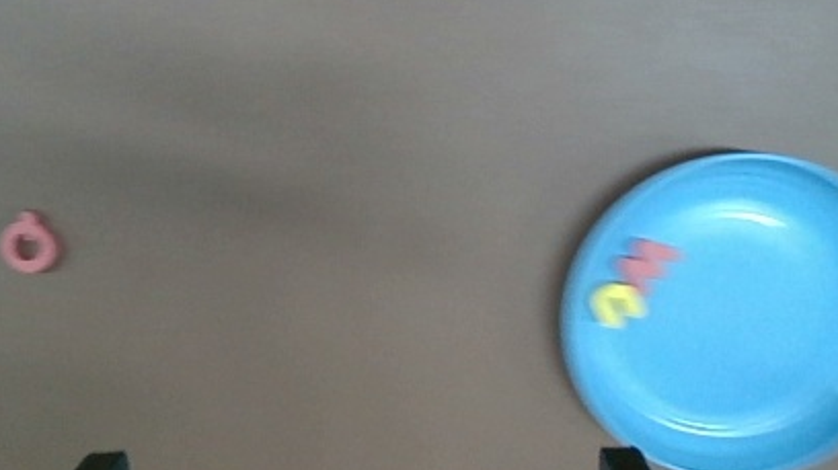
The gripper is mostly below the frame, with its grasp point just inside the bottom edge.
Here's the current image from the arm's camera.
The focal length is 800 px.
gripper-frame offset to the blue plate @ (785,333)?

23.3 cm right / 7.3 cm down / 30.1 cm forward

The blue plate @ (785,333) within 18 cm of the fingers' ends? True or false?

false

